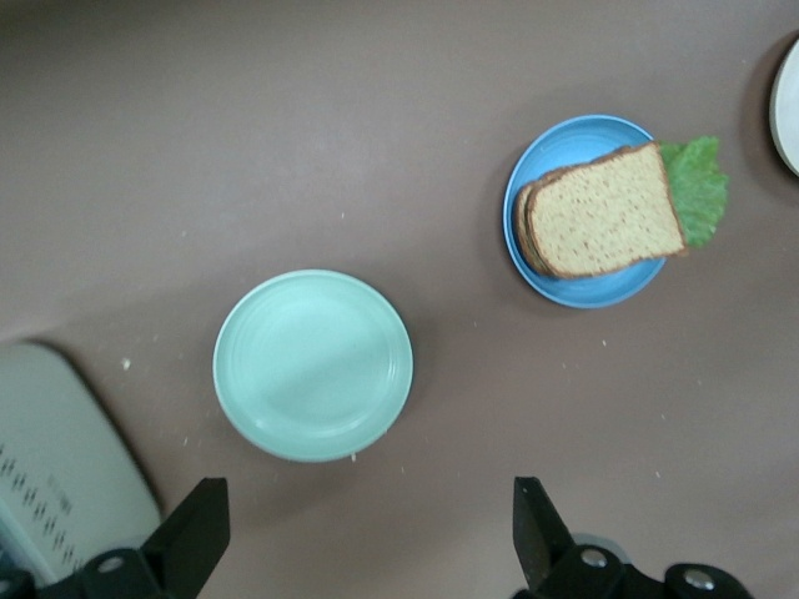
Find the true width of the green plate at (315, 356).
19.8 cm
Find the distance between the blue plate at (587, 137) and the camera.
50.3 cm
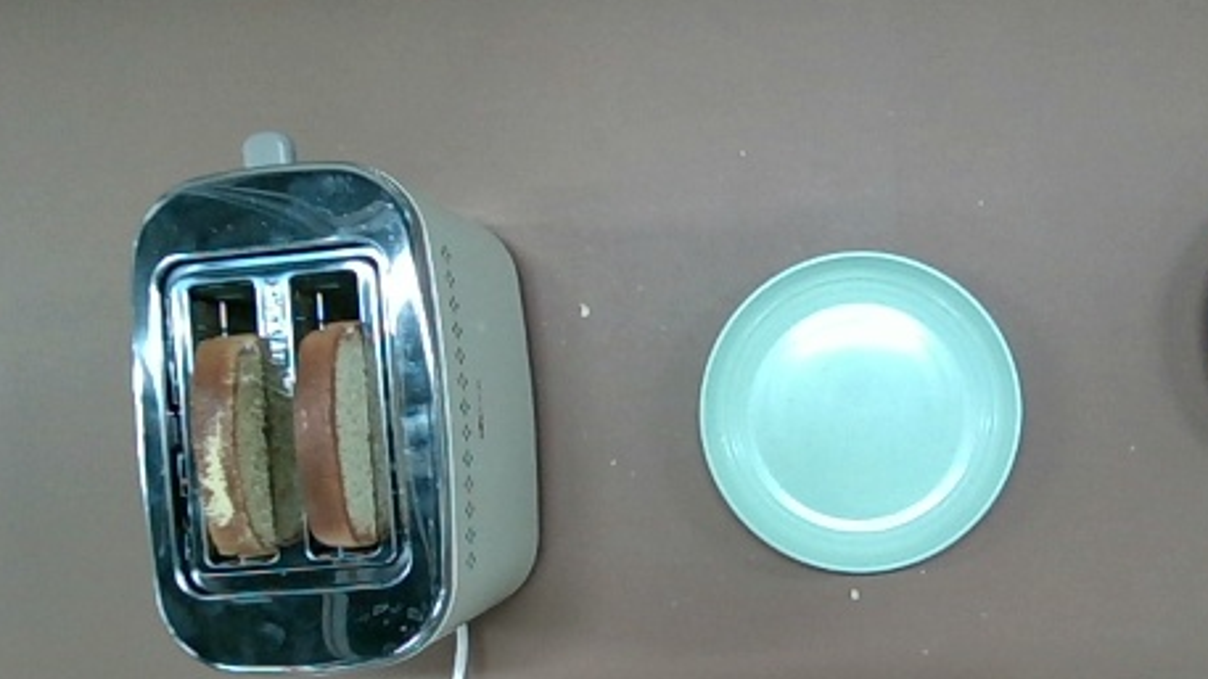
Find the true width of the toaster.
20.9 cm
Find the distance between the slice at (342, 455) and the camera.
45.7 cm
